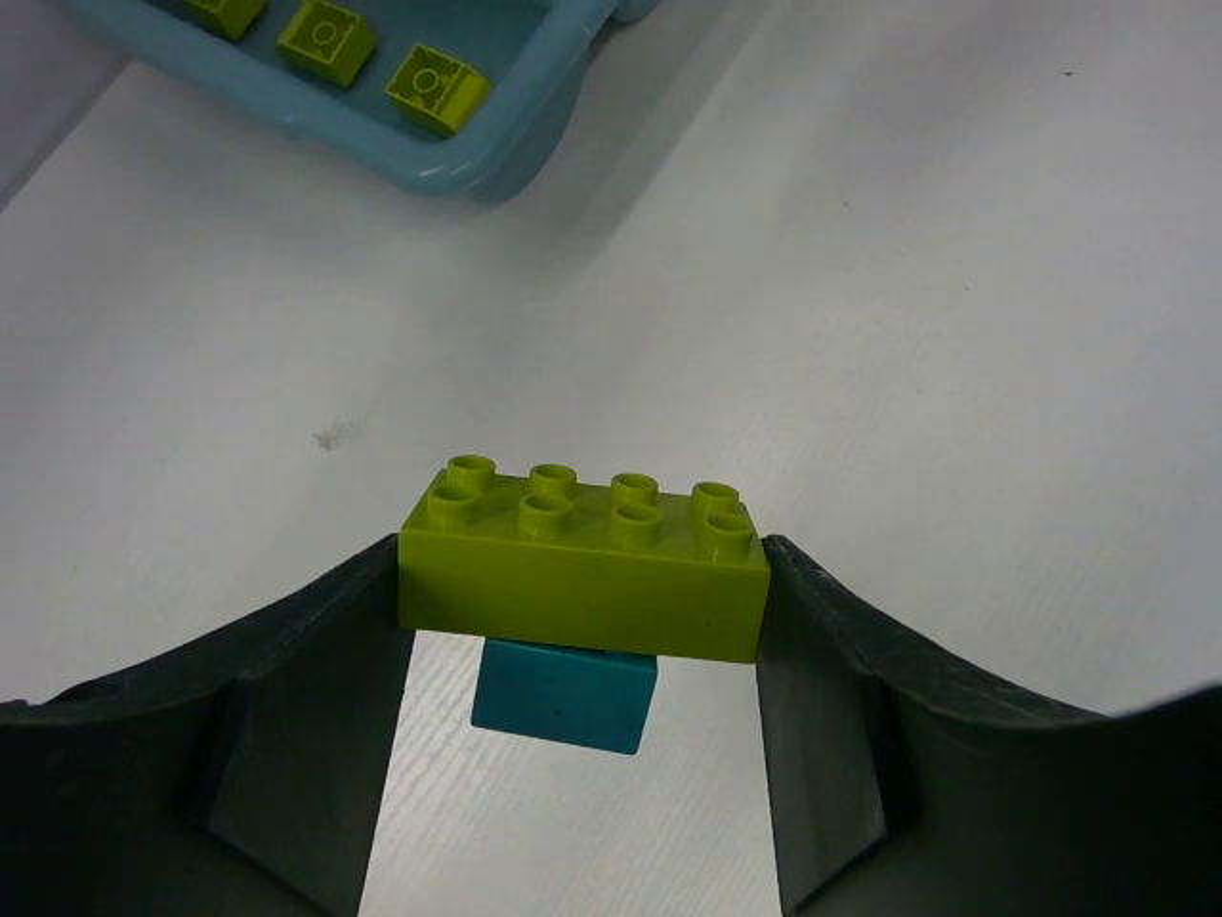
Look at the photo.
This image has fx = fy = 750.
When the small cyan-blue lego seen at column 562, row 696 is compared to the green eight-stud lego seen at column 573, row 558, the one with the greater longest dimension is the green eight-stud lego.
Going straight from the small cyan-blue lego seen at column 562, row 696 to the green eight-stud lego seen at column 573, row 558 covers 1.1 inches.
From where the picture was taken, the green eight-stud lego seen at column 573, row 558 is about 4.9 inches away.
